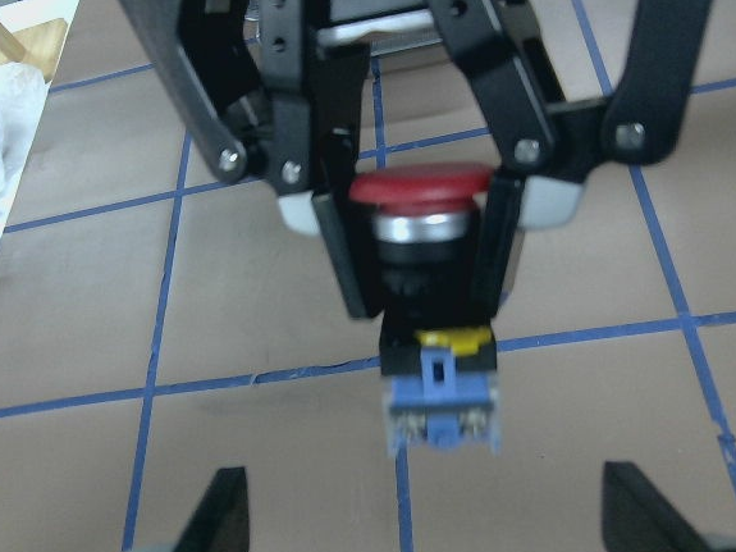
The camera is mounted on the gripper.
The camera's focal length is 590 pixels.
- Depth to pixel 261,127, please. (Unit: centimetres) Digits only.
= 17.2
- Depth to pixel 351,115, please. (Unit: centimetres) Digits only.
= 17.8
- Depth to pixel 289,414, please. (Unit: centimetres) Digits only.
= 51.8
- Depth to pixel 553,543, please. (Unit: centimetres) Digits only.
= 42.1
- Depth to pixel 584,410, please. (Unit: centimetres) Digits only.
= 45.8
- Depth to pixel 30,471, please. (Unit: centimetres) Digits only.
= 55.7
